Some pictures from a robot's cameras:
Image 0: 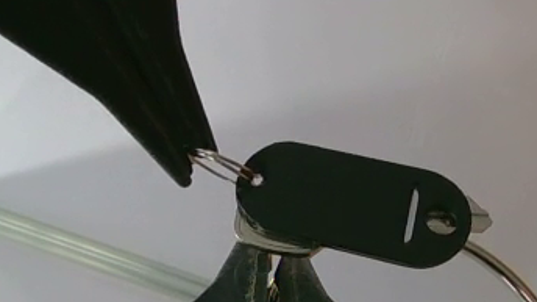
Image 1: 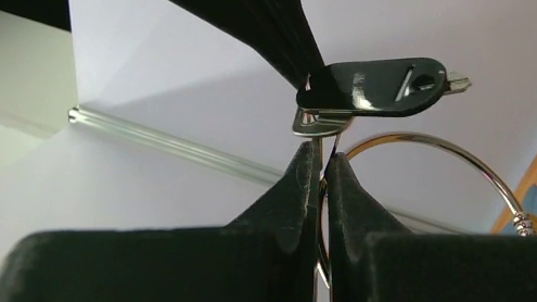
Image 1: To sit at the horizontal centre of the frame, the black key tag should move left.
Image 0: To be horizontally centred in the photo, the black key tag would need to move left.
